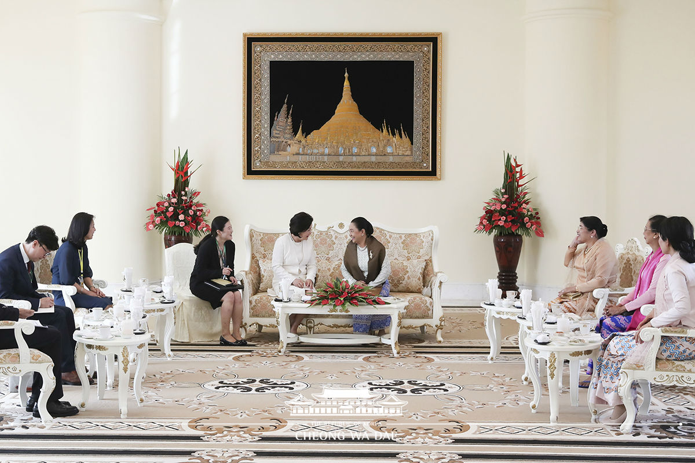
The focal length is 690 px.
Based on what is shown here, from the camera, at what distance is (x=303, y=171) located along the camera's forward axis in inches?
395

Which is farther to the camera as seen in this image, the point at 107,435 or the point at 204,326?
the point at 204,326

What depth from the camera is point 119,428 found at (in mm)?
4387

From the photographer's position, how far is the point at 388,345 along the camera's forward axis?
7.21 meters

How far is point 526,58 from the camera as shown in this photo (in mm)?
9945

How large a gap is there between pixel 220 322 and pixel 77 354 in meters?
2.61

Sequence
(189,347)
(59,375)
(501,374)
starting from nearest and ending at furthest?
(59,375), (501,374), (189,347)

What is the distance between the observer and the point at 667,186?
9.70 m

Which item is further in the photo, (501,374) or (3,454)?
(501,374)

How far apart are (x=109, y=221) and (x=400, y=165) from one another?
4220mm

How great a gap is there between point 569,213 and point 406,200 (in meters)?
2.28

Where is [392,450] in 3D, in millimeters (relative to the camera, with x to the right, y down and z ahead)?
(265, 1275, 4008)

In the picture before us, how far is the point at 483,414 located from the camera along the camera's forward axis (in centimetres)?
475

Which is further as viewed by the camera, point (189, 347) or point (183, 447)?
point (189, 347)

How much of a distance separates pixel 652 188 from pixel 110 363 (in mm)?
7740

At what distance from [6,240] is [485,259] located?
698 centimetres

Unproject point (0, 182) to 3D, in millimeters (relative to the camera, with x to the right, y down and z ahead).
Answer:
(-5052, -717, 10031)

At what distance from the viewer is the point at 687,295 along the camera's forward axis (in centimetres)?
437

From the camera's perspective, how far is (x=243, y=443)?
411cm

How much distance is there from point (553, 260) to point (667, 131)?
8.03ft

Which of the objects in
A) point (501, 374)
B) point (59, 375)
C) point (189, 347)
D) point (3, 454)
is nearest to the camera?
point (3, 454)

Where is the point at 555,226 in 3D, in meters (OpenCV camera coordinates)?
(2.89, -0.06, 9.56)

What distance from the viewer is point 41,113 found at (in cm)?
1005
